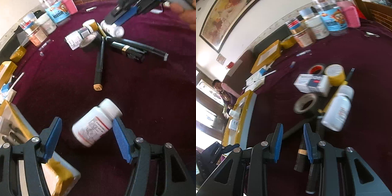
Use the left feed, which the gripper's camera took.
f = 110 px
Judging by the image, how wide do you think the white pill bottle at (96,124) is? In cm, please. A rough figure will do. approximately 3 centimeters
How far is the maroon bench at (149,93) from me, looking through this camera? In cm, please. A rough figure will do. approximately 14 centimeters
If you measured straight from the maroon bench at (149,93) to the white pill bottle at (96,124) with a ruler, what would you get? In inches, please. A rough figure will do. approximately 4 inches
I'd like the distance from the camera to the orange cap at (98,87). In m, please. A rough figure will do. approximately 0.17 meters
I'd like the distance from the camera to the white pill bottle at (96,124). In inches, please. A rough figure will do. approximately 4 inches
